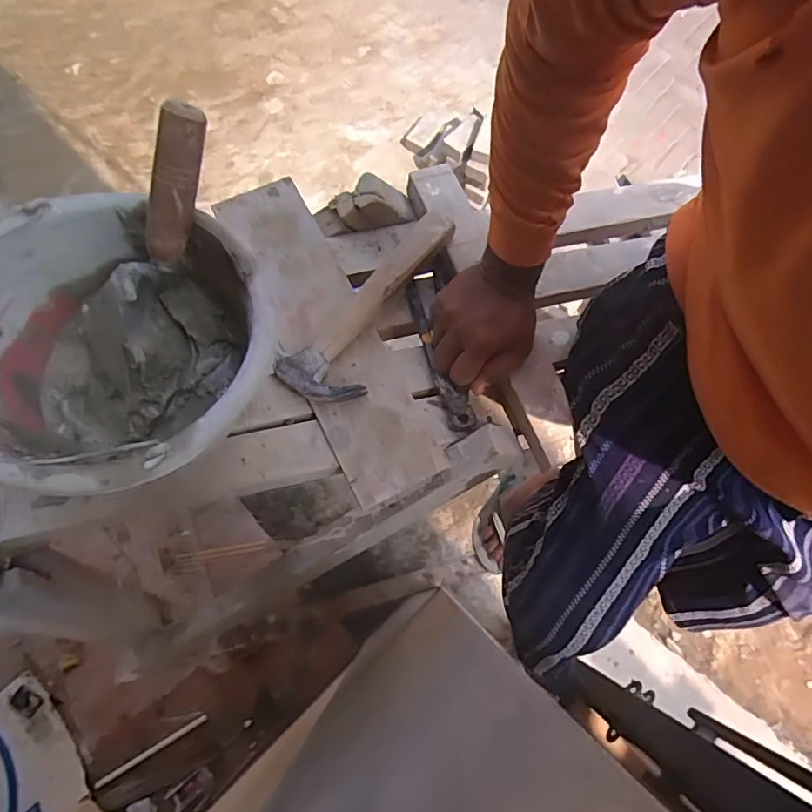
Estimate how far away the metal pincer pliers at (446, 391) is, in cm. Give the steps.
Edge pixels: (416, 279), (465, 436)
Physical size across the line of sight ≈ 18.2 cm
Size in the image = √((465 − 416)² + (436 − 279)²) = 164 px
Focal length ≈ 540 px
Distance = focal length × physical size / size in the image = 540 × 18.2 / 164 = 59.9 cm
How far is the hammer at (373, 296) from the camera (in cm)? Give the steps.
Edge pixels: (288, 388), (453, 225)
Physical size across the line of sight ≈ 25.1 cm
Size in the image = √((453 − 288)² + (388 − 225)²) = 232 px
Distance = focal length × physical size / size in the image = 540 × 25.1 / 232 = 58.4 cm
